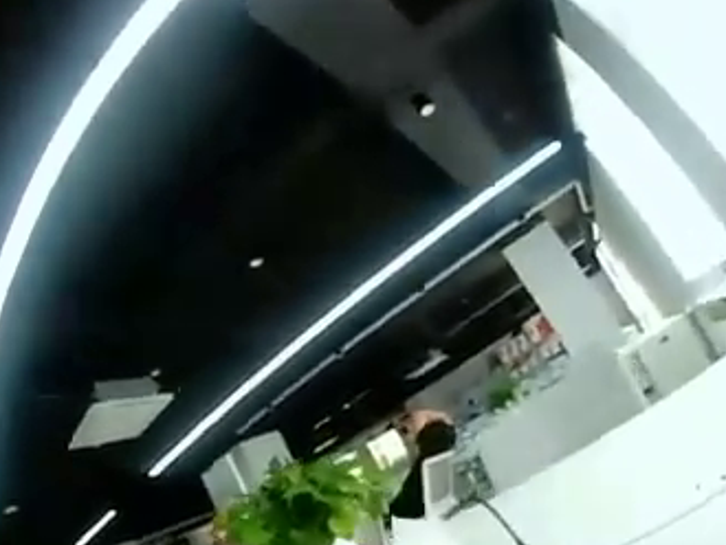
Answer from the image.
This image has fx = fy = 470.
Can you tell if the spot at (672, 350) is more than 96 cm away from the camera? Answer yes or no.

yes

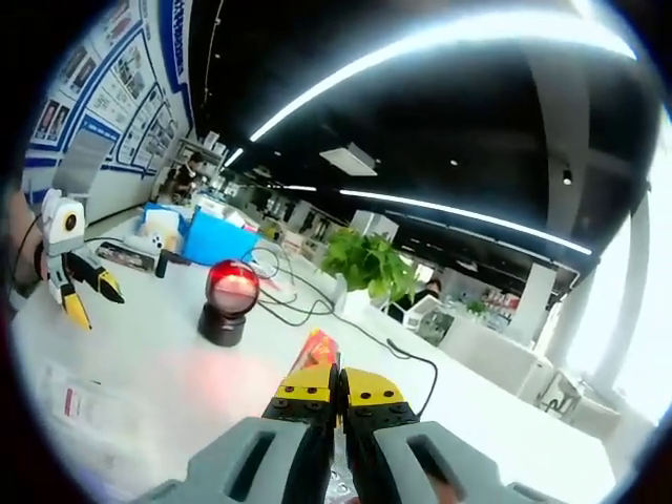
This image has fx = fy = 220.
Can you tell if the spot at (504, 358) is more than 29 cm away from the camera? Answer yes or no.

yes

